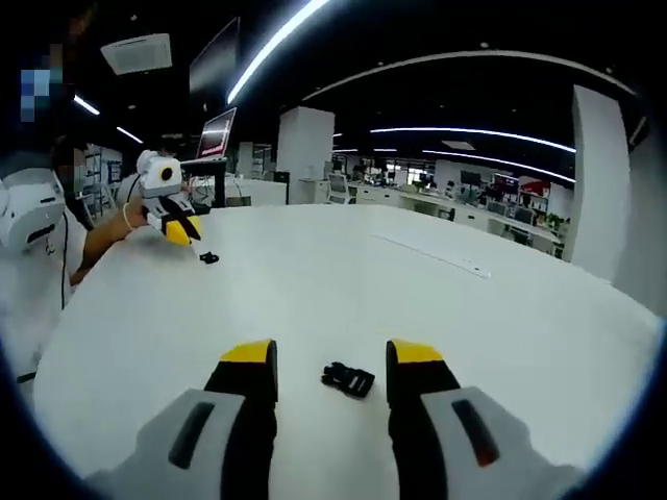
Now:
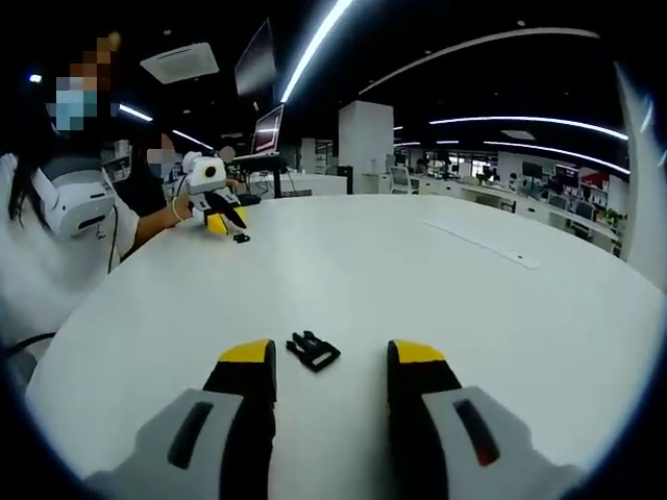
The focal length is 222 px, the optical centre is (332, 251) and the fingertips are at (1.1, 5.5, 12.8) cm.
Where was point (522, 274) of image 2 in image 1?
[478, 283]
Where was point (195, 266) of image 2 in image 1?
[158, 281]
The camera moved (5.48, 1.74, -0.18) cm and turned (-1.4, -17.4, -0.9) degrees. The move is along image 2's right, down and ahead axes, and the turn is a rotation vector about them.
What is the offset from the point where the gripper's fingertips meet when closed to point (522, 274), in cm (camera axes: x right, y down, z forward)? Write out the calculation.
In image 1: (478, 283)
Lens distortion: too large to triangulate
Estimated depth ≈ 21.8 cm
Right of the camera ≈ 25.8 cm
Down from the camera ≈ 3.1 cm
Offset = (right, down, depth) - fingertips = (25.8, 3.1, 21.8) - (1.1, 5.5, 12.8) = (24.7, -2.4, 9.0) cm
Would closing now pinch that exact spot? no
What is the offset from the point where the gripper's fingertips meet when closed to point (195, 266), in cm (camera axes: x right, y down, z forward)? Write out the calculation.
In image 1: (158, 281)
Lens distortion: too large to triangulate
Estimated depth ≈ 25.0 cm
Right of the camera ≈ -18.0 cm
Down from the camera ≈ 1.9 cm
Offset = (right, down, depth) - fingertips = (-18.0, 1.9, 25.0) - (1.1, 5.5, 12.8) = (-19.1, -3.6, 12.2) cm
Would closing now pinch that exact spot? no
